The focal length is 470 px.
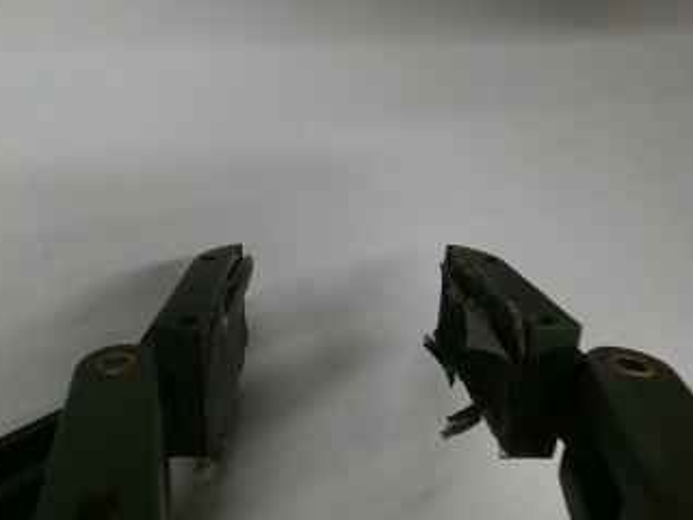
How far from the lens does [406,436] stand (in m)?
0.123

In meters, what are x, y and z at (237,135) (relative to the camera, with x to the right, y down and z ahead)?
(-0.032, -0.037, 0.136)

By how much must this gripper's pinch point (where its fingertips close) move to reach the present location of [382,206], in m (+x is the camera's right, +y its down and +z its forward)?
(0.011, -0.024, 0.035)

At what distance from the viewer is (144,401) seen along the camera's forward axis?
0.059 metres

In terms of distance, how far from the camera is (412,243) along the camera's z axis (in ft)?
0.487

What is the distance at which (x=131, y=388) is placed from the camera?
0.201ft

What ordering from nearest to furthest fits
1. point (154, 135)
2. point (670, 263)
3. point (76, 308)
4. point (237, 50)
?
1. point (76, 308)
2. point (154, 135)
3. point (237, 50)
4. point (670, 263)

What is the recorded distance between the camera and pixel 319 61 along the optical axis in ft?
0.533

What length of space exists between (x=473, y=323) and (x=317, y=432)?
1.95 inches

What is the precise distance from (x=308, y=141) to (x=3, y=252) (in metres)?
0.088

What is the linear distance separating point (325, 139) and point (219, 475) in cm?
10.1

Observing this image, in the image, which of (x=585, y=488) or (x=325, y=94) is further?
(x=325, y=94)

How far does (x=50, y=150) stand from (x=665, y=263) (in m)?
0.222

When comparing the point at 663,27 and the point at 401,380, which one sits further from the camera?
the point at 663,27

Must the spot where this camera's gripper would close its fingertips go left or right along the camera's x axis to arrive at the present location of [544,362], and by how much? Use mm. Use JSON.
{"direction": "right", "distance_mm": 31}

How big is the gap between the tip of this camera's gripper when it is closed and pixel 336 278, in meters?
0.019

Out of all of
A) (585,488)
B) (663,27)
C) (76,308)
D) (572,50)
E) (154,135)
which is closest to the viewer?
(585,488)

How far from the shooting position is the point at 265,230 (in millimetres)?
128

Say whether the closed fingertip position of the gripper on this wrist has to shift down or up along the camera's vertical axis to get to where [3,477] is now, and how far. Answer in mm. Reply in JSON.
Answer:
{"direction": "down", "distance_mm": 22}

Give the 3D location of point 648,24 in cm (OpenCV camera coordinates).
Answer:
(17.2, -13.5, 28.4)

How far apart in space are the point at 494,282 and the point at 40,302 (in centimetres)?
9.5

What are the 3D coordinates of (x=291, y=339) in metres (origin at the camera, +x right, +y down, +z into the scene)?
(-0.014, 0.020, 0.120)

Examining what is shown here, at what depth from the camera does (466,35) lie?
0.674 feet

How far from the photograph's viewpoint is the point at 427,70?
185 millimetres

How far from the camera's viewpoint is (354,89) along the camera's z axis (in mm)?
164

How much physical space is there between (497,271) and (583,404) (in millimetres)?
29

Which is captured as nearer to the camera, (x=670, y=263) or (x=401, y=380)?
(x=401, y=380)
